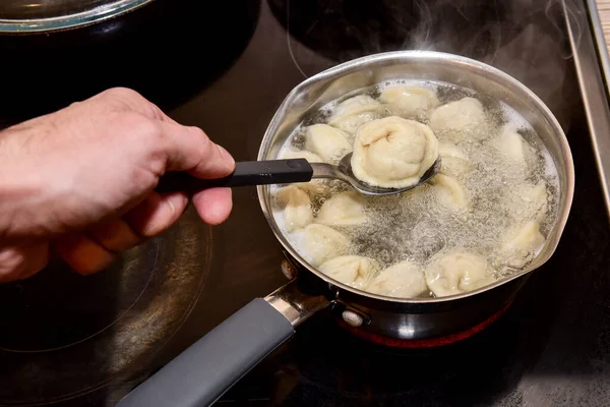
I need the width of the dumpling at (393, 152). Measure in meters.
0.048 meters.
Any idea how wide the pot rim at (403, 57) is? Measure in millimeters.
189 millimeters.
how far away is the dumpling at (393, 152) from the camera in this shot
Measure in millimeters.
469 millimeters.
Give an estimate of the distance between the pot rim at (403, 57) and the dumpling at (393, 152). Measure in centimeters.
8.6 centimeters.
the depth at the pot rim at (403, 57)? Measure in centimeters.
52.9 centimeters.
